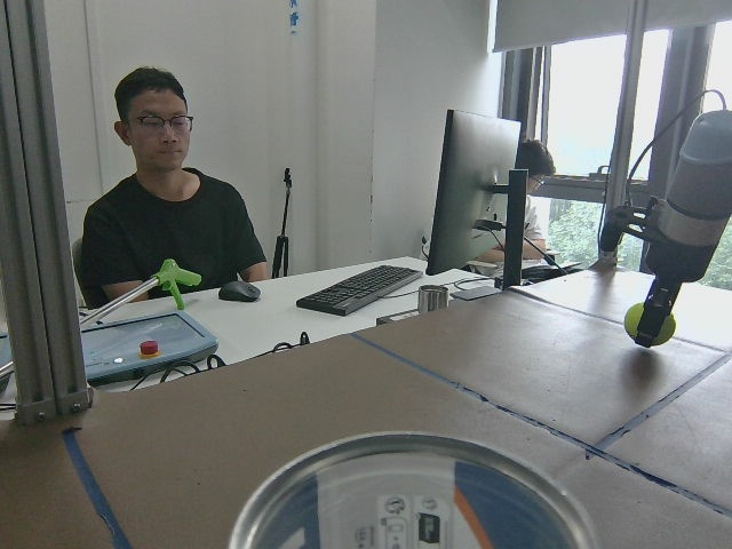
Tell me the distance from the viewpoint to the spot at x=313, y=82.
approximately 248.7 cm
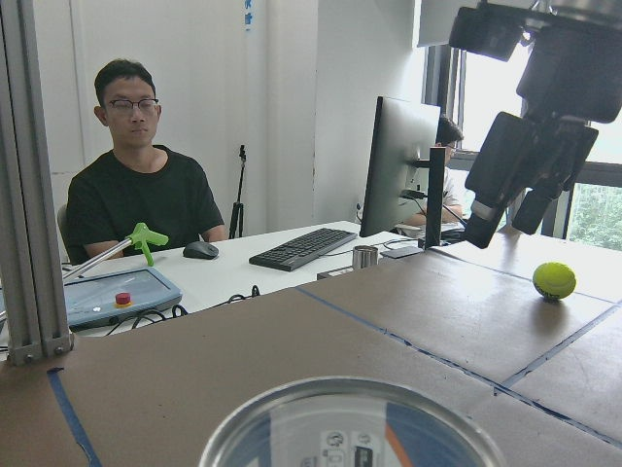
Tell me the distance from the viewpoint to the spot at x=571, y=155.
approximately 33.6 cm
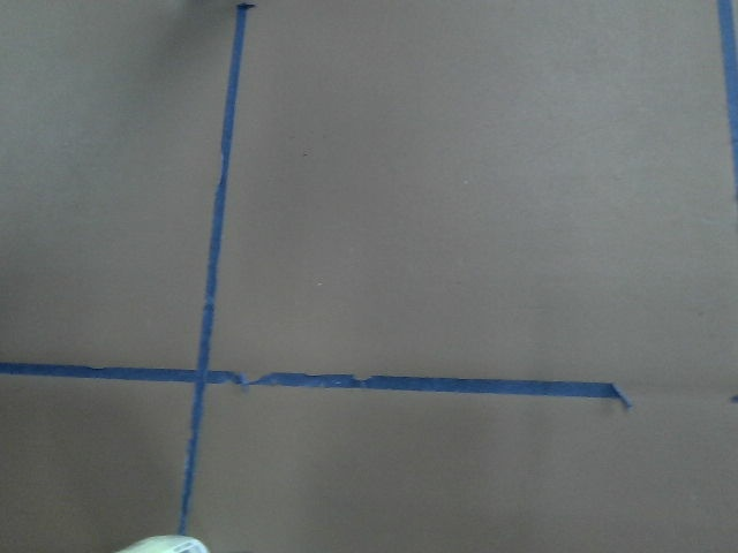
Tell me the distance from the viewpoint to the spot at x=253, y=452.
approximately 38.4 cm
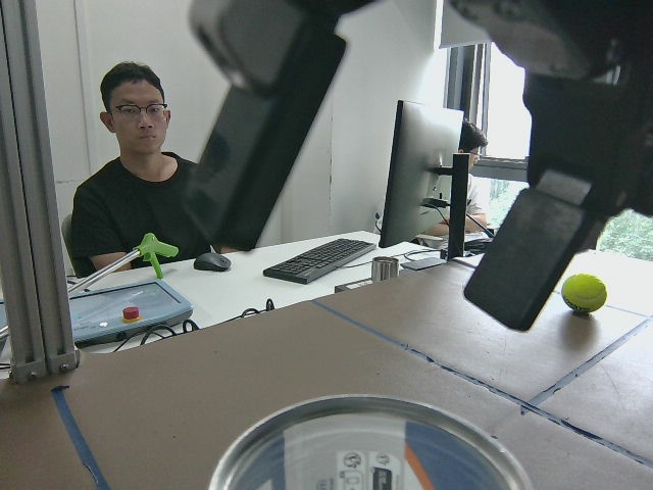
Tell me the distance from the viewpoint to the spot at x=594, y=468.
approximately 42.7 cm
